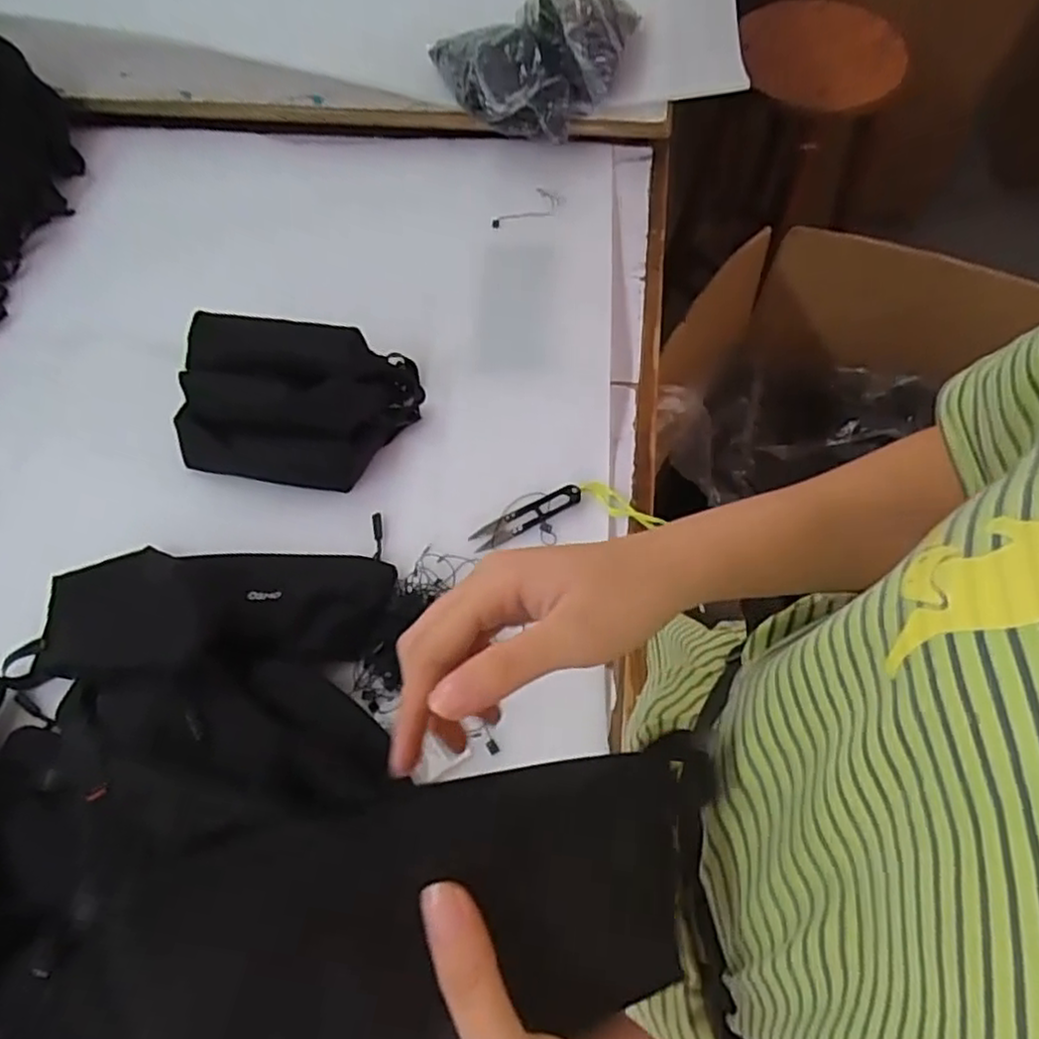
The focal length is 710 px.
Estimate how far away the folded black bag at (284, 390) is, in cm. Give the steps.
Opposite edges: (179, 374), (423, 402)
Physical size ~ 22.1 cm
Size in pixels = sqrt((423 - 179)**2 + (402 - 374)**2) = 246 px
Depth = focal length * physical size / size in pixels = 710 * 22.1 / 246 = 63.8 cm
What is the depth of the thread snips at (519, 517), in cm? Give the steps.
Opposite edges: (471, 541), (581, 488)
Physical size ~ 10.6 cm
Size in pixels = sqrt((581 - 471)**2 + (541 - 488)**2) = 122 px
Depth = focal length * physical size / size in pixels = 710 * 10.6 / 122 = 61.7 cm
